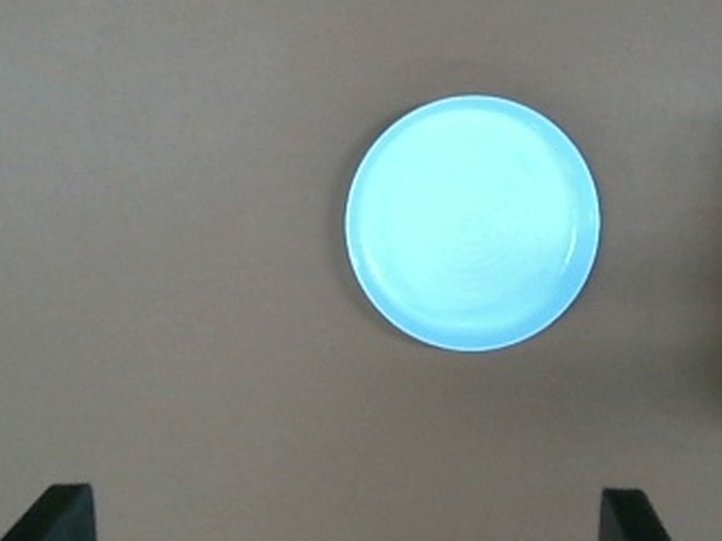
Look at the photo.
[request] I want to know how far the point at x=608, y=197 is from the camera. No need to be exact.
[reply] 64 cm
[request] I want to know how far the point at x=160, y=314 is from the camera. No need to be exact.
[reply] 64 cm
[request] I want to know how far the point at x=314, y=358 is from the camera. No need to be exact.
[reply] 65 cm
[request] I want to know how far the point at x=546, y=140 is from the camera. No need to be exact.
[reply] 62 cm
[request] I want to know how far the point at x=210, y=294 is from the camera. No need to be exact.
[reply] 64 cm
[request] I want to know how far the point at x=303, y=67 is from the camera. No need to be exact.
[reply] 62 cm
